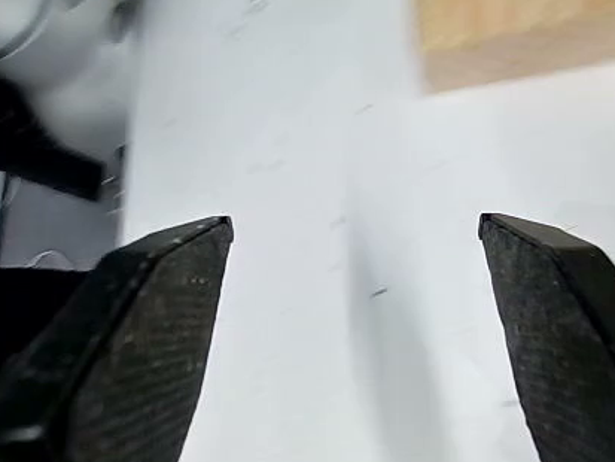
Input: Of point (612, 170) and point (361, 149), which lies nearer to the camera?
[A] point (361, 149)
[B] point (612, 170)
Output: [B]
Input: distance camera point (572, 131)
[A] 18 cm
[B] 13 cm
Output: [B]
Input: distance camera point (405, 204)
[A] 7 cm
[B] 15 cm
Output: [B]
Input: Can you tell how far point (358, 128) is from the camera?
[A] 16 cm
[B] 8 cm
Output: [A]
